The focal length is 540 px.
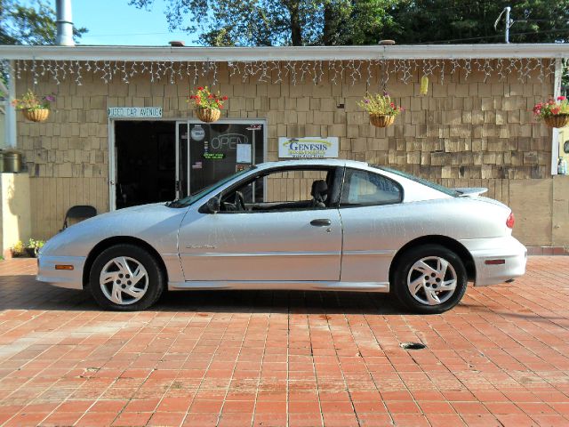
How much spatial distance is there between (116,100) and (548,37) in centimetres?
1763

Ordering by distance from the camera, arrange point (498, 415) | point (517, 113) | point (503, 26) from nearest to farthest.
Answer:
point (498, 415) → point (517, 113) → point (503, 26)

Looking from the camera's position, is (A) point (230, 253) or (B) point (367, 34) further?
(B) point (367, 34)

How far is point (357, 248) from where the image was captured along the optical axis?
18.7 ft

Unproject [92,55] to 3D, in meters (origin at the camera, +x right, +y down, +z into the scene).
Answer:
(-3.27, -2.69, 9.17)

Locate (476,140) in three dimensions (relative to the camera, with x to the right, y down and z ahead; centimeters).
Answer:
(349, -131, 974)

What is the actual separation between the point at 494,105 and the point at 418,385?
23.4 ft

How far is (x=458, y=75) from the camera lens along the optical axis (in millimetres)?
9680

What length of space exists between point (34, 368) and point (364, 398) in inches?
103

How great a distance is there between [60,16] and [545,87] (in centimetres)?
952

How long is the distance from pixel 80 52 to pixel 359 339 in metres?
7.04

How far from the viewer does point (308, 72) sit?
9.68 meters

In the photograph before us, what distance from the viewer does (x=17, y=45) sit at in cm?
922

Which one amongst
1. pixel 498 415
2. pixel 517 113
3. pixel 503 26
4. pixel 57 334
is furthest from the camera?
pixel 503 26

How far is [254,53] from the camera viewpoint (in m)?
9.12

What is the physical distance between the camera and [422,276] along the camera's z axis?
5.70m

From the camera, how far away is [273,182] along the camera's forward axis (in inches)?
386

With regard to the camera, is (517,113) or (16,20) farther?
(16,20)

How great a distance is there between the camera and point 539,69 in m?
9.57

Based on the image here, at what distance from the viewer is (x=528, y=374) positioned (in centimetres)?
419

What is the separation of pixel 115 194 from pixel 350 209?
18.7ft

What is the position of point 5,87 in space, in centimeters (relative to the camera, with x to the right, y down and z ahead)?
(-513, -232, 991)

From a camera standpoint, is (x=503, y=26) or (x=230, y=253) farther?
(x=503, y=26)
